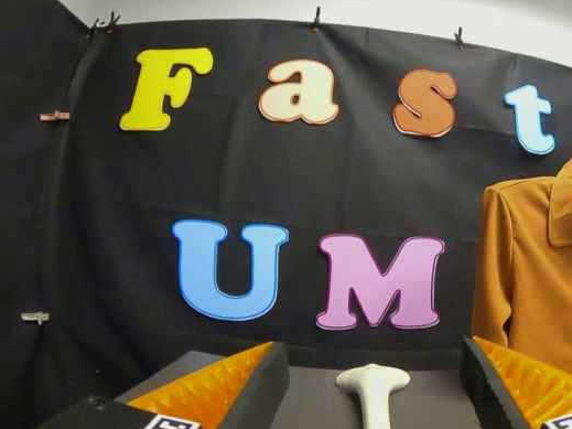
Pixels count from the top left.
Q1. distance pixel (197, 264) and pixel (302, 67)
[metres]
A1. 0.735

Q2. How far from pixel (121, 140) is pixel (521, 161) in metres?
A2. 1.275

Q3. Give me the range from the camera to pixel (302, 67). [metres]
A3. 1.042

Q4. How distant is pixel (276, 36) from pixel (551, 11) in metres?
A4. 1.372

